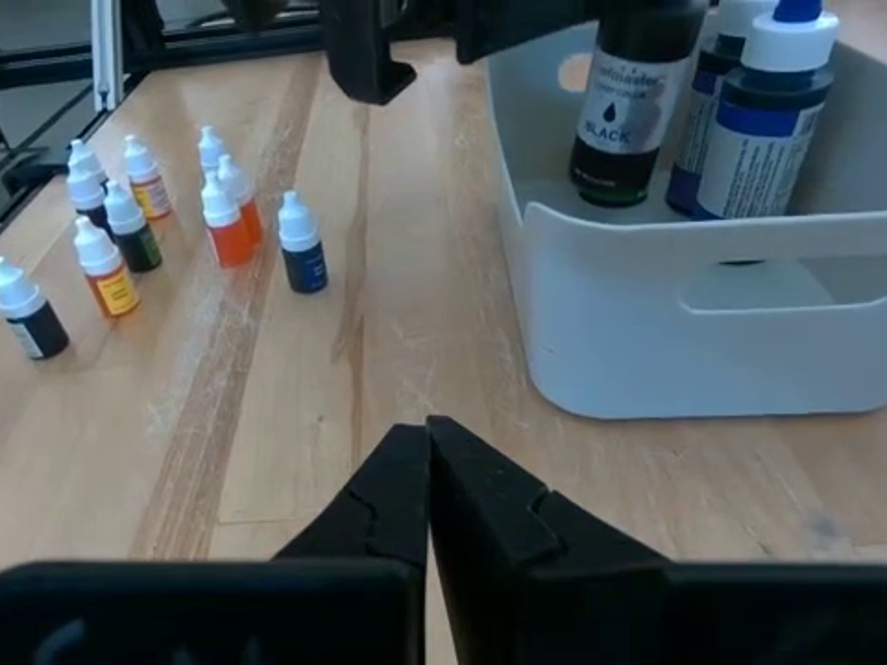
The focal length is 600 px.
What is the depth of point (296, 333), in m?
0.266
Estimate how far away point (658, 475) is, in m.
0.190
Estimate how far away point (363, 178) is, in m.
0.375
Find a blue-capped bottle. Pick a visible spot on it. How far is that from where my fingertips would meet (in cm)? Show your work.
Where the fingertips would meet: at (425, 438), depth ≈ 10.9 cm
Blue-capped bottle: at (780, 82), depth ≈ 21.4 cm
Ahead = object depth - fingertip depth = 21.4 - 10.9 = 10.5 cm
Right of the fingertips ≈ 13.8 cm
Down from the fingertips ≈ -11.0 cm
Distance = √(ahead² + right² + down²) = √(10.5² + 13.8² + (-11.0)²) = 20.5 cm
